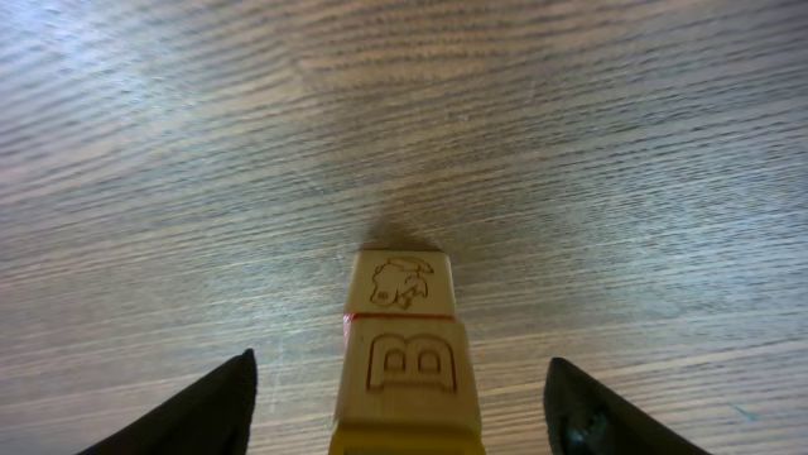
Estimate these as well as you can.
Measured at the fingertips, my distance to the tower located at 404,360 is 0.4 centimetres.
